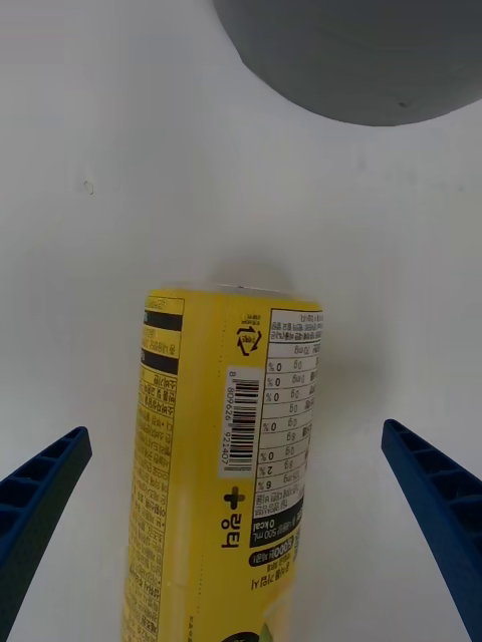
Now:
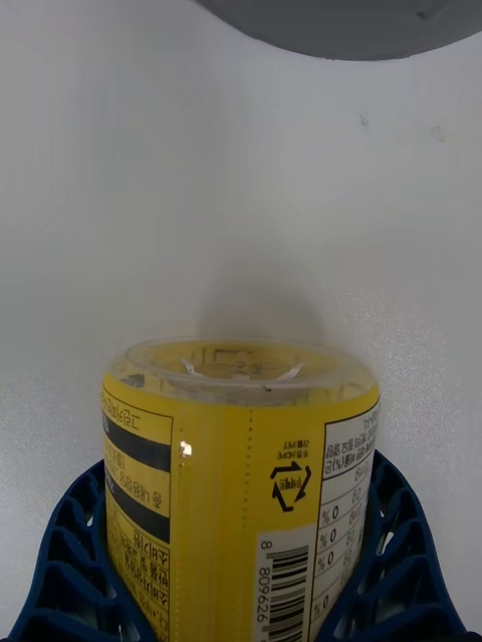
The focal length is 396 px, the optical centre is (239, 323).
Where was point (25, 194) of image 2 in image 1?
[125, 190]
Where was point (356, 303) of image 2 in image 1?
[350, 287]
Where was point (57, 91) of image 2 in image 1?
[157, 124]
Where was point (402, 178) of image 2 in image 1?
[387, 205]
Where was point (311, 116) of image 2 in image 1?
[329, 158]
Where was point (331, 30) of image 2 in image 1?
[347, 106]
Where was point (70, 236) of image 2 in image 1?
[154, 222]
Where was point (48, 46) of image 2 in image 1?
[155, 95]
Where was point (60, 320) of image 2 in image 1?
[139, 281]
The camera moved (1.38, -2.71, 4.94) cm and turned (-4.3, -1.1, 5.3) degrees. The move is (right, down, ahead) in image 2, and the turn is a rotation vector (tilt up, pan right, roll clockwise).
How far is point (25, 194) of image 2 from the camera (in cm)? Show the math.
Same point in image 1: (125, 190)
Lens distortion: small
Without the rotation = (125, 190) rotated by (4.3, 1.1, -5.3) degrees = (117, 168)
Shift in x = 117 − 25 = 92 px
Pixels from centre = 117 − 239 = -122 px
Depth = (focal length × move right − pixels from centre × move ahead) / shift = (396 × 1.38 − (-122) × 4.94) / 92 = (546.48 − (-602.68)) / 92 = 1149.16 / 92 = 12.5 cm
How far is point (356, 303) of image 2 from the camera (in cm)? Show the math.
Same point in image 1: (350, 287)
Lens distortion: small
Without the rotation = (350, 287) rotated by (4.3, 1.1, -5.3) degrees = (354, 246)
Shift in y = 246 − 303 = -57 px
Pixels from centre = 246 − 323 = -77 px
Depth = (focal length × move down − pixels from centre × move ahead) / shift = (396 × (-2.71) − (-77) × 4.94) / (-57) = (-1073.16 − (-380.38)) / (-57) = -692.78 / (-57) = 12.2 cm
